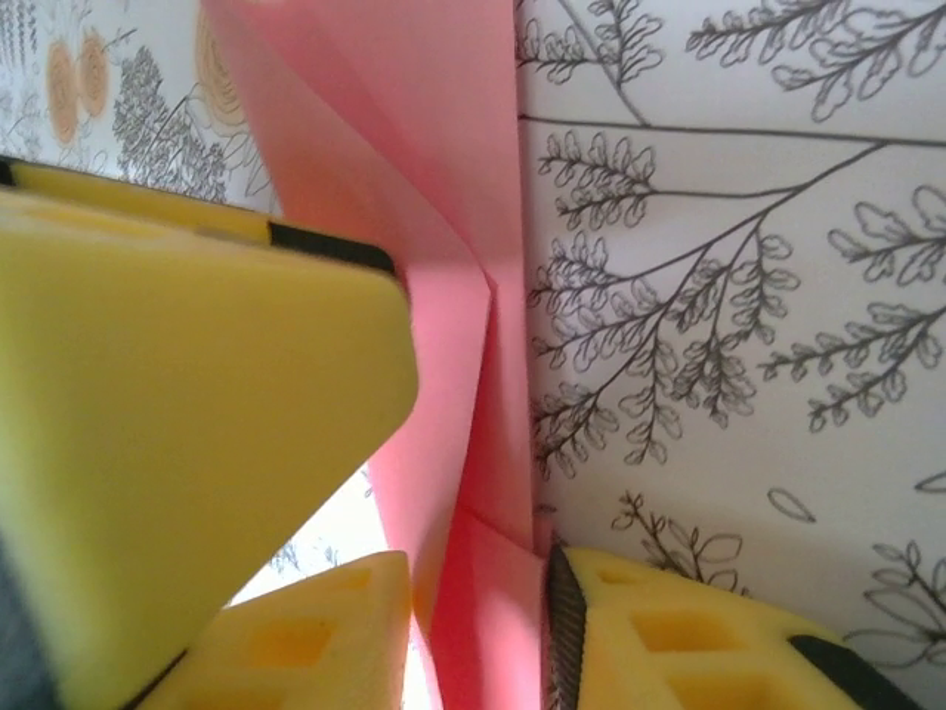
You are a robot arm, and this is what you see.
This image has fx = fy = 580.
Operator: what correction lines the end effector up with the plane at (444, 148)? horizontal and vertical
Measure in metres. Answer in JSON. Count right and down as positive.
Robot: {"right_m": -0.007, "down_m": -0.062}
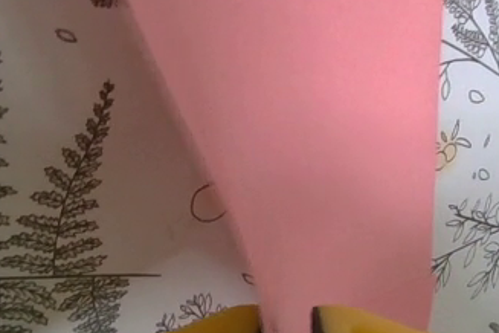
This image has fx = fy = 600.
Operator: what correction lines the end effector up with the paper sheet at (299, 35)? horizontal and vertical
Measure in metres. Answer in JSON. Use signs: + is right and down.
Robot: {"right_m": 0.002, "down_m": -0.036}
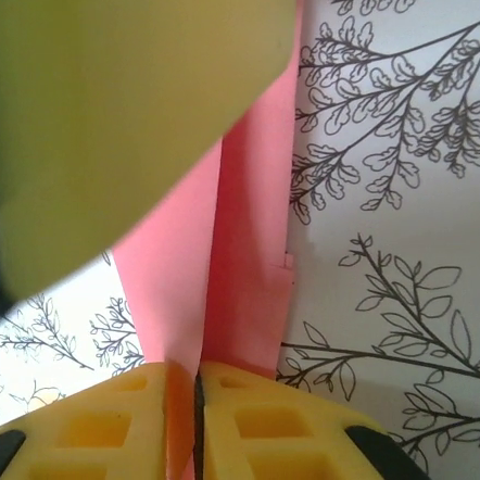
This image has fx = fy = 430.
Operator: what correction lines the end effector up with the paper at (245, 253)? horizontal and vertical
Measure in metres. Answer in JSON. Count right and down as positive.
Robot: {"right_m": 0.013, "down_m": -0.029}
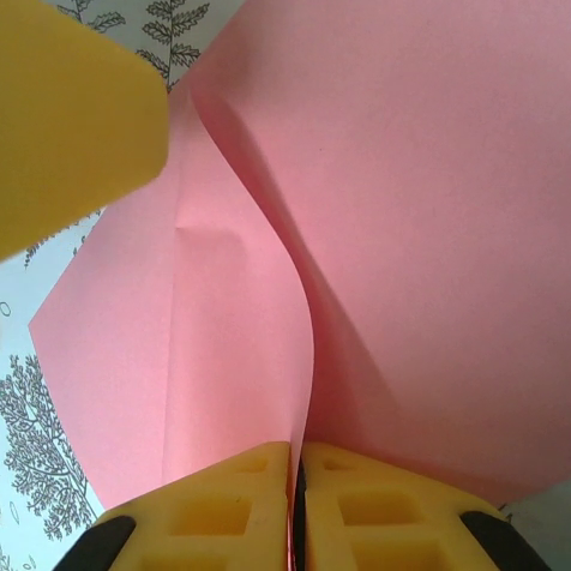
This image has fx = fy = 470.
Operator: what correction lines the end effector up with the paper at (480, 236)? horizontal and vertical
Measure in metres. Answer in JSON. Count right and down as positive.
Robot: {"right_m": 0.027, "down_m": -0.048}
